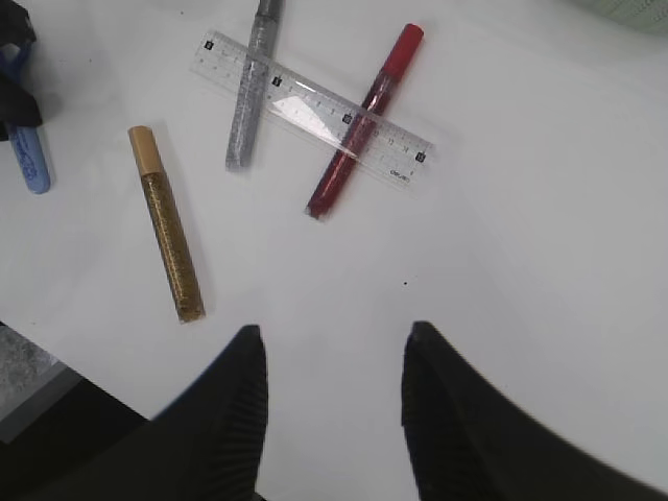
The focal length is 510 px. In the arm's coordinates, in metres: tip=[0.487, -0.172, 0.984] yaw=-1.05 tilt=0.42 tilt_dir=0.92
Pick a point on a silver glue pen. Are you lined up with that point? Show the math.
Silver glue pen: at (265, 26)
Spot straight below the gripper: (379, 258)
Gap right in the picture ≈ -0.072 m
Gap up in the picture ≈ 0.144 m
Picture right, in the arm's axes = (cos(yaw), sin(yaw)) = (cos(-1.05), sin(-1.05)) = (0.498, -0.867)
Picture up, in the arm's axes = (-sin(yaw), cos(yaw)) = (0.867, 0.498)
Move = gap right · picture right + gap up · picture up = -0.072 · (0.498, -0.867) + 0.144 · (0.867, 0.498) = (0.089, 0.134) m
Target = tip + move = (0.487, -0.172) + (0.089, 0.134) = (0.576, -0.038) m
Distance to move = √(0.089² + 0.134²) = 0.161 m
Lined up (within 0.02 m)? 0.161 ≥ 0.02, so no
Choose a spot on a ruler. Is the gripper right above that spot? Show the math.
Ruler: at (398, 156)
Spot straight below the gripper: (379, 258)
Gap right in the picture ≈ 0.011 m
Gap up in the picture ≈ 0.062 m
Picture right, in the arm's axes = (cos(yaw), sin(yaw)) = (cos(-1.05), sin(-1.05)) = (0.498, -0.867)
Picture up, in the arm's axes = (-sin(yaw), cos(yaw)) = (0.867, 0.498)
Move = gap right · picture right + gap up · picture up = 0.011 · (0.498, -0.867) + 0.062 · (0.867, 0.498) = (0.059, 0.021) m
Target = tip + move = (0.487, -0.172) + (0.059, 0.021) = (0.546, -0.151) m
Distance to move = √(0.059² + 0.021²) = 0.063 m
Lined up (within 0.02 m)? 0.063 ≥ 0.02, so no
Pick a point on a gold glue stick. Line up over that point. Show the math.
Gold glue stick: at (159, 195)
Spot straight below the gripper: (379, 258)
Gap right in the picture ≈ -0.140 m
Gap up in the picture ≈ 0.039 m
Picture right, in the arm's axes = (cos(yaw), sin(yaw)) = (cos(-1.05), sin(-1.05)) = (0.498, -0.867)
Picture up, in the arm's axes = (-sin(yaw), cos(yaw)) = (0.867, 0.498)
Move = gap right · picture right + gap up · picture up = -0.140 · (0.498, -0.867) + 0.039 · (0.867, 0.498) = (-0.036, 0.141) m
Target = tip + move = (0.487, -0.172) + (-0.036, 0.141) = (0.451, -0.031) m
Distance to move = √((-0.036)² + 0.141²) = 0.146 m
Lined up already (within 0.02 m)? 0.146 ≥ 0.02, so no
